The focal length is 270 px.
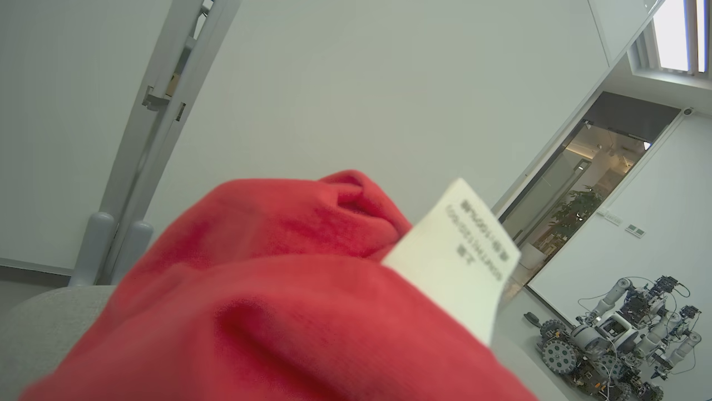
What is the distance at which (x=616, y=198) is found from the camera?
315.9 centimetres

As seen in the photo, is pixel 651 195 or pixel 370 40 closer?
pixel 370 40

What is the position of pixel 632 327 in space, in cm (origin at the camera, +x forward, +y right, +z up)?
(182.4, 195.7, -90.8)

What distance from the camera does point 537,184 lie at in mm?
3937

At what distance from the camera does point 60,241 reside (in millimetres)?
517

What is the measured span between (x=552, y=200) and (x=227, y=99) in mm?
4471

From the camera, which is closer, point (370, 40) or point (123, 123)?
point (123, 123)

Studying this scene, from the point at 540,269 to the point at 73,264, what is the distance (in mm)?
4271

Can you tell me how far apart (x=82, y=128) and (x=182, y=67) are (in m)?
0.199

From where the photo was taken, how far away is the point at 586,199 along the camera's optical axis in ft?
11.426

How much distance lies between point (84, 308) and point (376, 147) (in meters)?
0.595

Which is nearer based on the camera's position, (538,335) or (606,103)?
(538,335)

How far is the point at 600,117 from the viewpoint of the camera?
11.535ft

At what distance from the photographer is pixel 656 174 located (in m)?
2.921

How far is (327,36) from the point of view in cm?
52.1

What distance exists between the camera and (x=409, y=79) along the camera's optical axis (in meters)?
0.635

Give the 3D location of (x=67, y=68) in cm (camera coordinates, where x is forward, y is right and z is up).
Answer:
(39.5, -44.4, 20.2)

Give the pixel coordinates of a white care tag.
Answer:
(462, 250)
